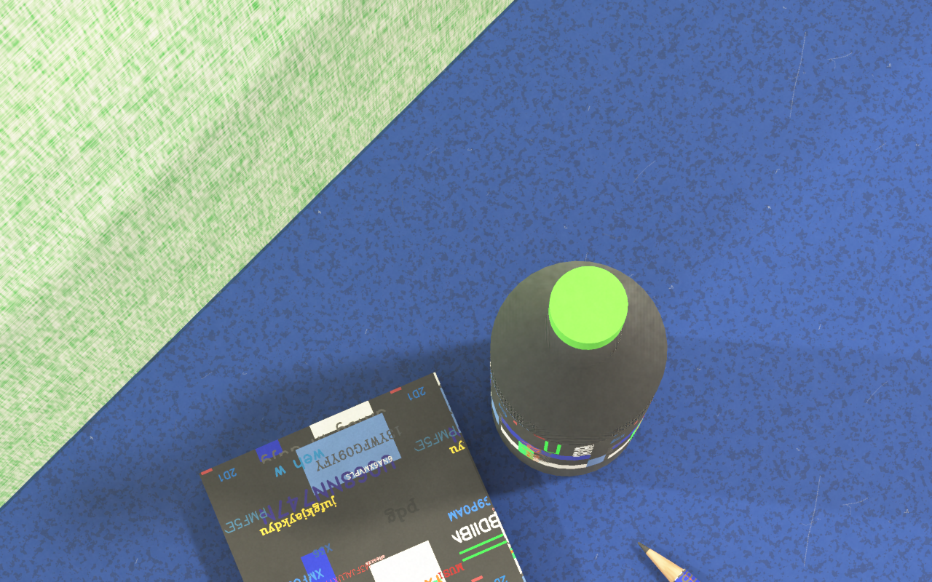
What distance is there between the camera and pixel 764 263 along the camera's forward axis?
1.244 meters

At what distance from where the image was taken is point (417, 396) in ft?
3.975

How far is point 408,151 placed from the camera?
1.256 metres

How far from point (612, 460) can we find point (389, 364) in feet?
0.401

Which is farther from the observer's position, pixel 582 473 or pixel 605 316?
pixel 582 473

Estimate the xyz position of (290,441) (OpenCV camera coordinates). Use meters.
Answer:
(-0.086, 0.075, 1.209)

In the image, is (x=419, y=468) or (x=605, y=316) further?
(x=419, y=468)

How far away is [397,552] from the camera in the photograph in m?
1.199

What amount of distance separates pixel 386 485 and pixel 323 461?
3.3 centimetres

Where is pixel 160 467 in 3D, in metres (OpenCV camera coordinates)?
(-0.153, 0.089, 1.230)

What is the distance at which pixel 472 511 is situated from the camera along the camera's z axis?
1202 millimetres

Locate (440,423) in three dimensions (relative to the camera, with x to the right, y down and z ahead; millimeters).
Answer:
(-13, 65, 1209)

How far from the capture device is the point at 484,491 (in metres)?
1.203

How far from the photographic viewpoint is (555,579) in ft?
3.997

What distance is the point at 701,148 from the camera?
1.254 metres

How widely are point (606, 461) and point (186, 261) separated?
68.2 centimetres

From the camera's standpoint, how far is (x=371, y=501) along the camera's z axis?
120.3 cm

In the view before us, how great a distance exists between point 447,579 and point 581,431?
186mm

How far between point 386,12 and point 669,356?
0.560 metres

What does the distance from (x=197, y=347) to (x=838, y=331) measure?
0.324 m
